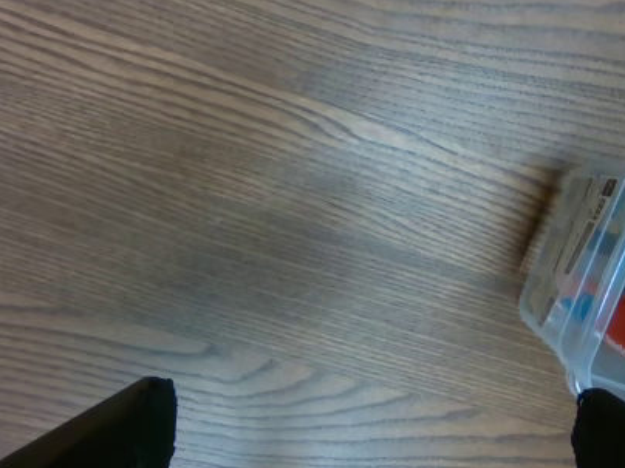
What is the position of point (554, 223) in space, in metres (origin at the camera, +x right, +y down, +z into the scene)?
(0.148, -0.007, 0.292)

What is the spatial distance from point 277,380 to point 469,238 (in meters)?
0.152

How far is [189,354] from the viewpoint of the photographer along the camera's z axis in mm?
323

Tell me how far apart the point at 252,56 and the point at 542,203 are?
198mm

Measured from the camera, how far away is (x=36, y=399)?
1.073ft

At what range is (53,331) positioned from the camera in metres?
0.320

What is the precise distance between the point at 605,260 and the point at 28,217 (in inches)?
12.25

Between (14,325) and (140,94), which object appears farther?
(14,325)

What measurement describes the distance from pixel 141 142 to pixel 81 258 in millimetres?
77

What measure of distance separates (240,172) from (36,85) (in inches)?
4.70

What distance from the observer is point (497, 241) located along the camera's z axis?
12.24 inches

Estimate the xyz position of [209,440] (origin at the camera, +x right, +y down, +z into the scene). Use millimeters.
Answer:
(-65, 133, 333)

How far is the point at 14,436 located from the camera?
33.1cm

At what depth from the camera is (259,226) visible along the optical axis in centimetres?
30.9

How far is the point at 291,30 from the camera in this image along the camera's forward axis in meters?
0.289

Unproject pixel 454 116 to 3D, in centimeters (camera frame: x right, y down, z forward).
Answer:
(8.6, -7.2, 29.8)

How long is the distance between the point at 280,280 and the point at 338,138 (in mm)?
93

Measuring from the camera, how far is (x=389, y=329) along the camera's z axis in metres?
0.321

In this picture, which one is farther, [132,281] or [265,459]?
[265,459]

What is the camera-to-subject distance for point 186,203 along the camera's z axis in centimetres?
30.6

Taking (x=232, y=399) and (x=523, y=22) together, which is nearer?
(x=523, y=22)
